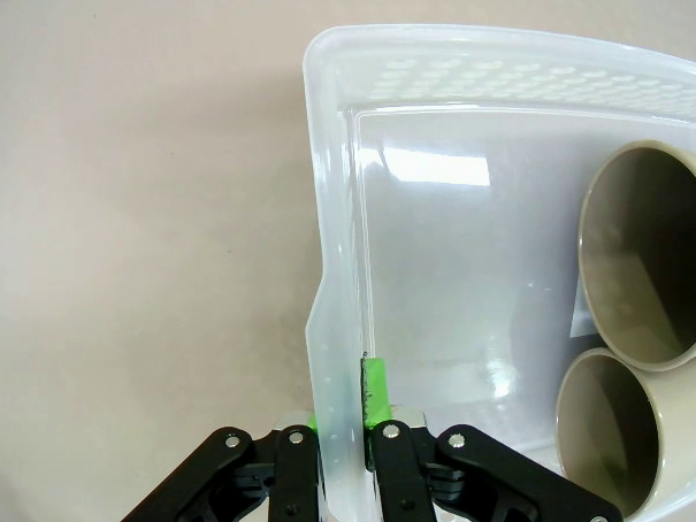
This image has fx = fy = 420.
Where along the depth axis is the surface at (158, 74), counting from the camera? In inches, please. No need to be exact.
Maybe 7 in.
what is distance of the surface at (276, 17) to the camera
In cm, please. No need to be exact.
16 cm.
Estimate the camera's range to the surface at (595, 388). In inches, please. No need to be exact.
Close to 7 in.
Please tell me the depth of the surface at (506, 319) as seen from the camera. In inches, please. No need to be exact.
I'd estimate 7 in.
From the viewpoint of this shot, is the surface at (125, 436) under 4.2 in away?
No
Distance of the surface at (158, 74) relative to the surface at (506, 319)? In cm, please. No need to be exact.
20 cm or so.
